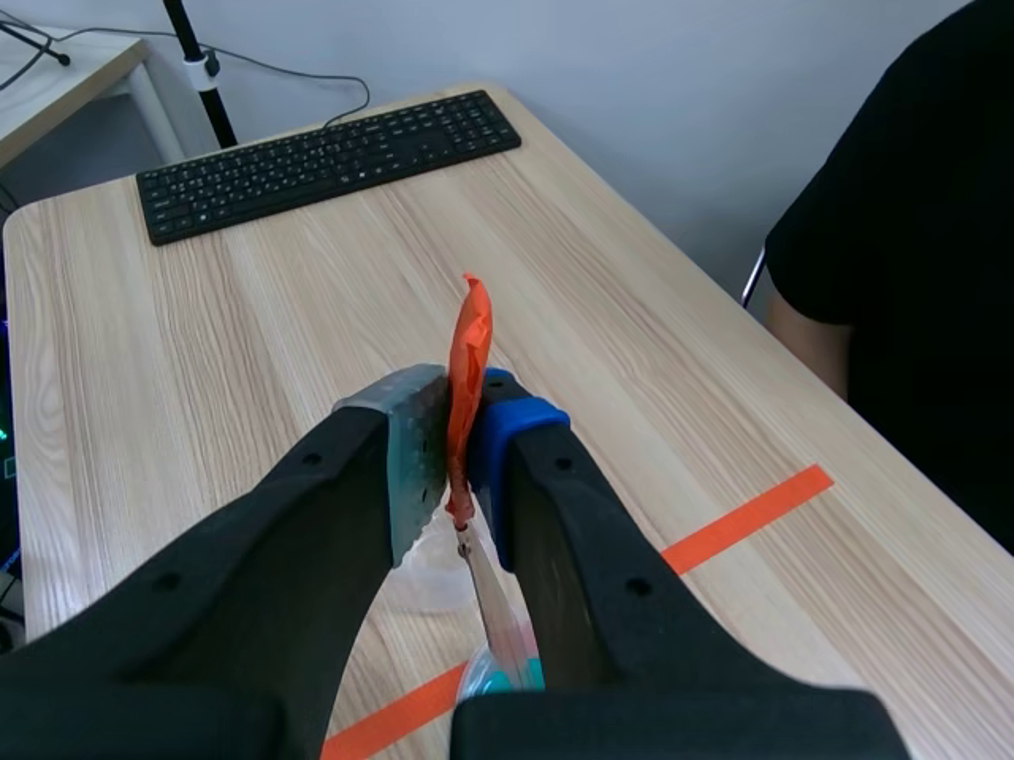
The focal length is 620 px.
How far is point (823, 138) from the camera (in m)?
0.803
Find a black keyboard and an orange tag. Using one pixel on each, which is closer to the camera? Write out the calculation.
Black keyboard: at (325, 159), depth ≈ 69.9 cm
Orange tag: at (471, 357), depth ≈ 11.0 cm
Compare the depths: 11.0 < 69.9
Closer to the camera: orange tag
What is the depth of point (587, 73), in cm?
79.9
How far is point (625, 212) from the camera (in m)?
0.664
